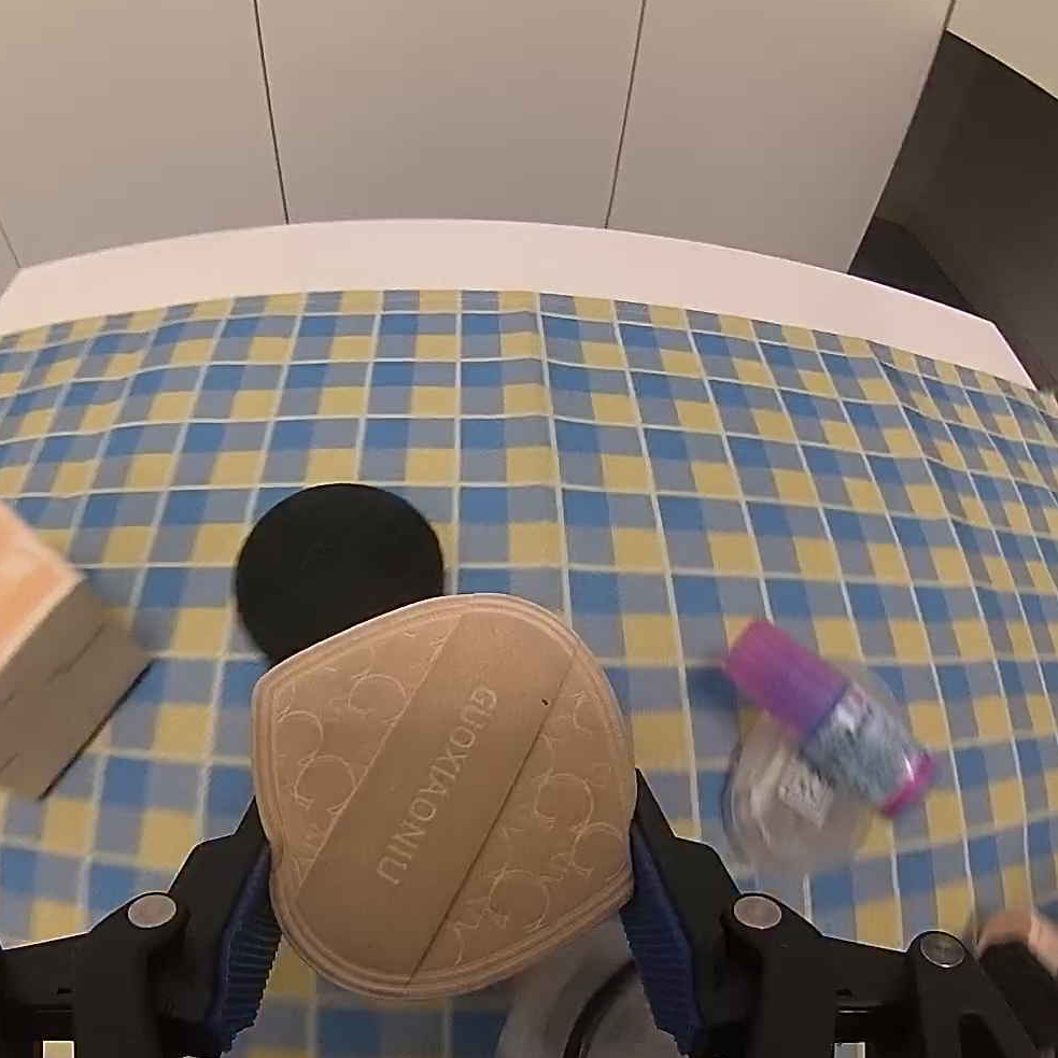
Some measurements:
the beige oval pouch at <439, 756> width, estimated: 5.8 cm
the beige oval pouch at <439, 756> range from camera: 10.1 cm
